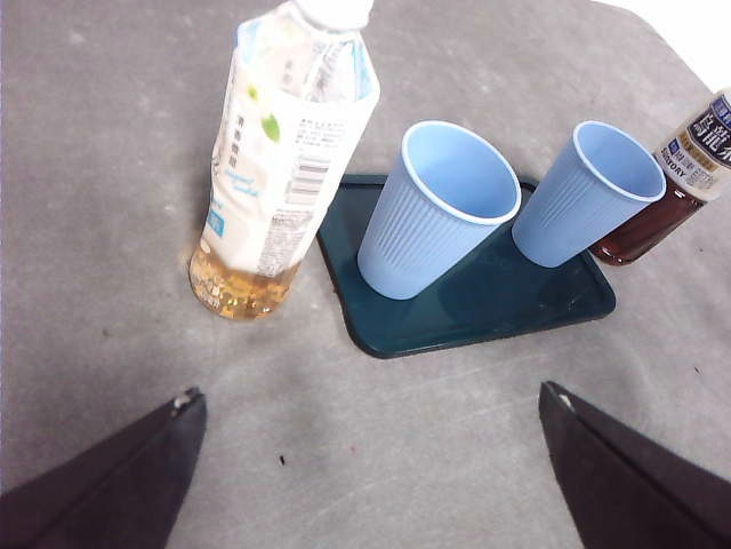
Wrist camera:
Report x, y, z in meters for the dark tea bottle, relative to the camera, with axes x right, y down, z forward. Answer: (0.252, -0.093, 0.411)
The camera defines the axes x right, y down, z forward. What's the position of the label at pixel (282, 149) relative to it in meters? Answer: (-0.039, -0.053, 0.219)
